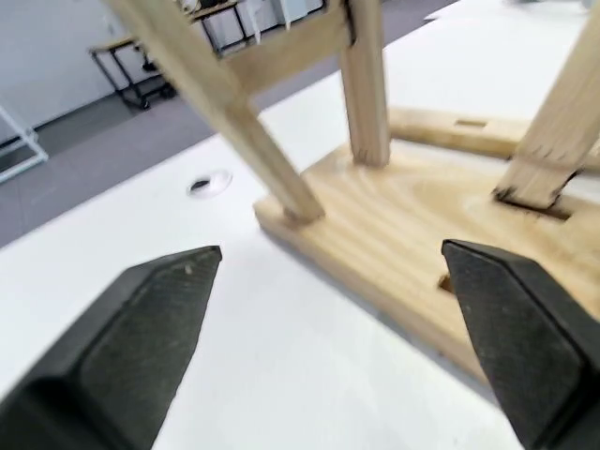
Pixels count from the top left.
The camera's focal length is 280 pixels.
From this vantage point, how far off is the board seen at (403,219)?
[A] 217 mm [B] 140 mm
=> [A]
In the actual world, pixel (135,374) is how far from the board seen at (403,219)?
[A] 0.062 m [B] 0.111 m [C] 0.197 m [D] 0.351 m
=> [C]
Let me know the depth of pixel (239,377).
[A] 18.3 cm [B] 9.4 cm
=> [A]
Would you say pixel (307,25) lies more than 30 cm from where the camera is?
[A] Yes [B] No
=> [B]
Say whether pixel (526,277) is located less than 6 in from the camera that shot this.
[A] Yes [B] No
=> [A]
